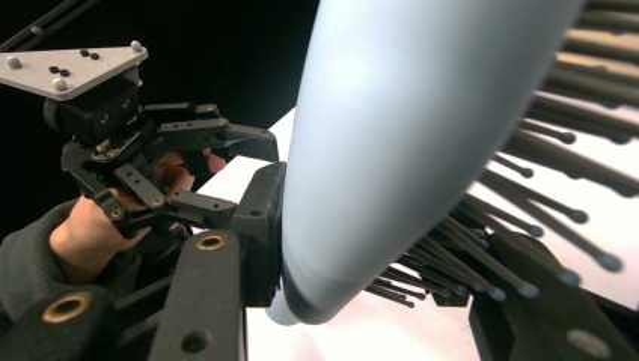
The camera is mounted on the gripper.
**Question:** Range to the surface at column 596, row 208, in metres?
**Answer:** 0.194

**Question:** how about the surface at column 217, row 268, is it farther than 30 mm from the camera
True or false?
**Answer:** True.

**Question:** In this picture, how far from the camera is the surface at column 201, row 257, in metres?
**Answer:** 0.067

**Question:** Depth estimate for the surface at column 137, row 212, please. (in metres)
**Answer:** 0.190

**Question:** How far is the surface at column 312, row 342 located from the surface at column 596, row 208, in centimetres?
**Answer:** 19.9

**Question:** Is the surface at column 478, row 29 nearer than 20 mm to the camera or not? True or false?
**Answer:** False.

